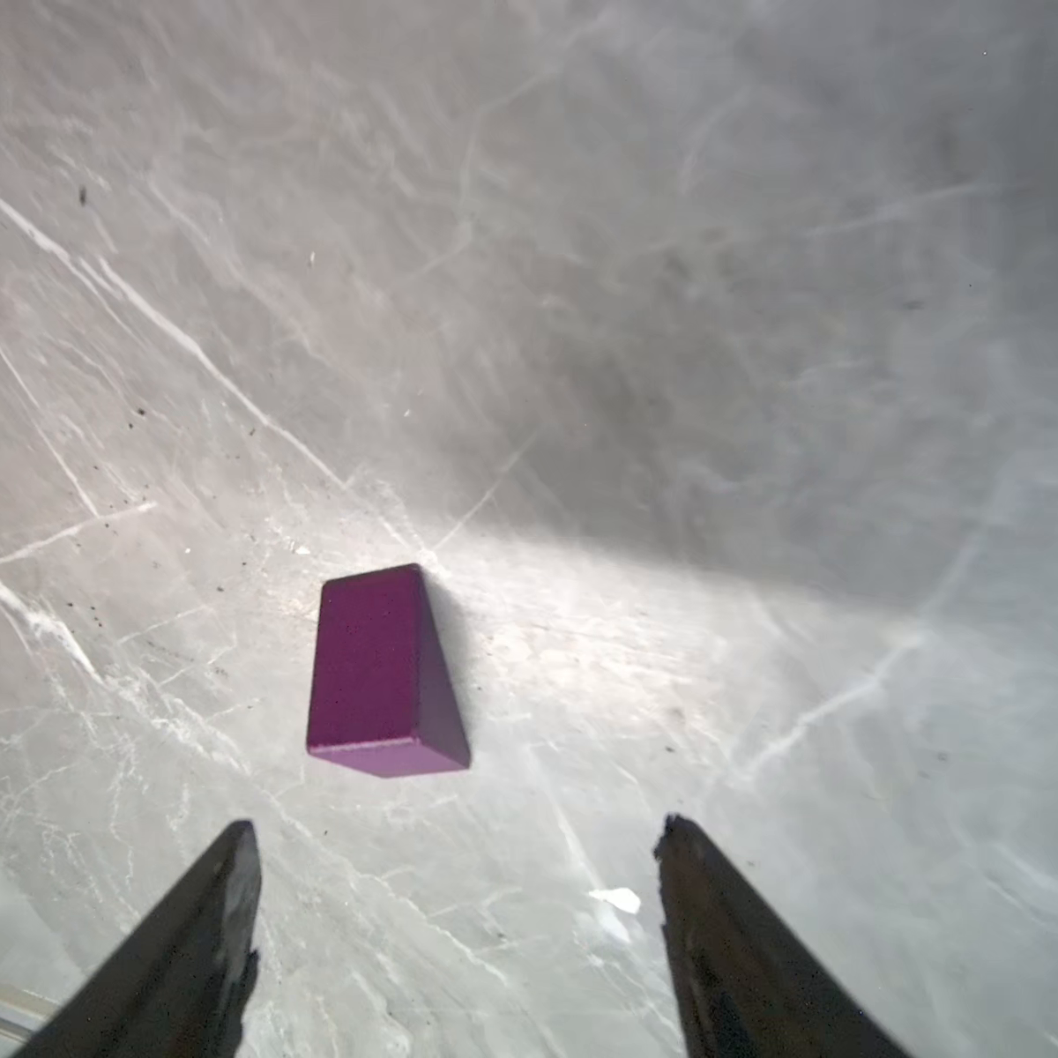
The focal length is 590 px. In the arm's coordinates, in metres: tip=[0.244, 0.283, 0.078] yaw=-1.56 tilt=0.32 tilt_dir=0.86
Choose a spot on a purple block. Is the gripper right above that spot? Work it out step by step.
Purple block: pixel (379, 673)
Going straight down, the gripper lands at: (514, 650)
Gap right in the image ≈ -0.031 m
Gap up in the image ≈ 0.000 m
Image right, in the arm's axes = (cos(yaw), sin(yaw)) = (cos(-1.56), sin(-1.56)) = (0.011, -1.000)
Image up, in the arm's axes = (-sin(yaw), cos(yaw)) = (1.000, 0.011)
Move = gap right × image right + gap up × image up = -0.031 × (0.011, -1.000) + 0.000 × (1.000, 0.011) = (0.000, 0.031) m
Target = tip + move = (0.244, 0.283) + (0.000, 0.031) = (0.244, 0.314) m
Length of the move = √(0.000² + 0.031²) = 0.031 m
Lined up (within 0.02 m)? 0.031 ≥ 0.02, so no
